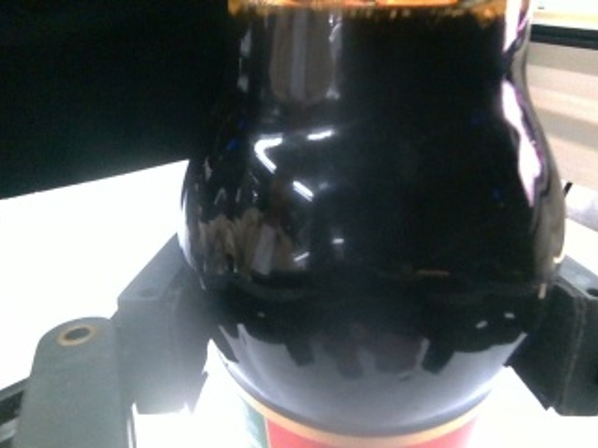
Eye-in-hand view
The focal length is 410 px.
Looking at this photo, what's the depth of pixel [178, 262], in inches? 3 inches
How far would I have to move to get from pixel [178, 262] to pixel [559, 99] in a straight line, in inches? 59 inches
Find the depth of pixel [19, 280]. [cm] 31 centimetres
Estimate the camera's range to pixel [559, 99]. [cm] 125 centimetres
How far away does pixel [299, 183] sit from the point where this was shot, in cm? 5 centimetres
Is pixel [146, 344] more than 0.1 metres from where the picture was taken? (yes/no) no
